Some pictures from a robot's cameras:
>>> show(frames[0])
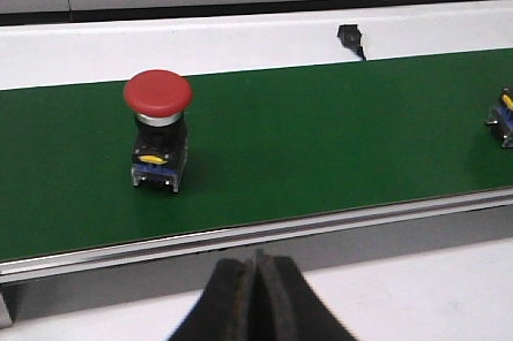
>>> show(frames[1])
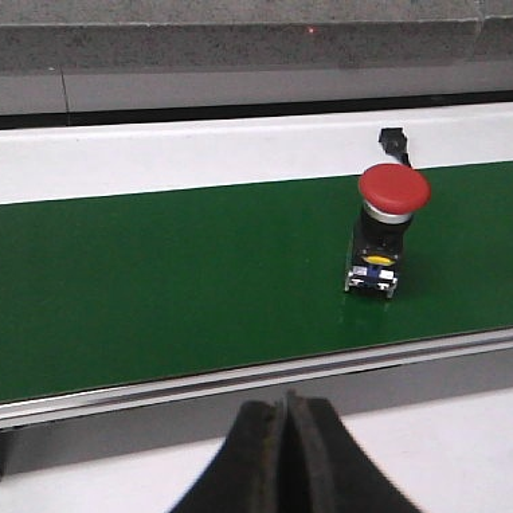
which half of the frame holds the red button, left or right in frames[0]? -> left
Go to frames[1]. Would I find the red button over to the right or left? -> right
